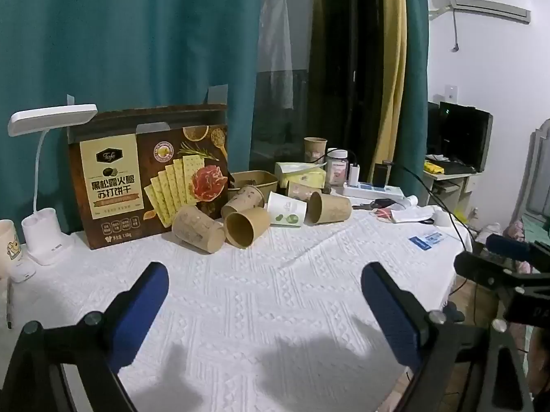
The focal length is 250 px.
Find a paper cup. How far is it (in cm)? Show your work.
Position in the image: (195, 228)
Edges: (175, 214), (221, 245)
Size in pixels = √((221 − 175)² + (245 − 214)²) = 55 px
Real size ≈ 10.4 cm
Depth = focal length × real size ÷ size in pixels = 250 × 10.4 ÷ 55 = 47.3 cm
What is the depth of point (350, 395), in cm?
19.7
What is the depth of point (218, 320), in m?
0.304
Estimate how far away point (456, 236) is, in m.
0.494
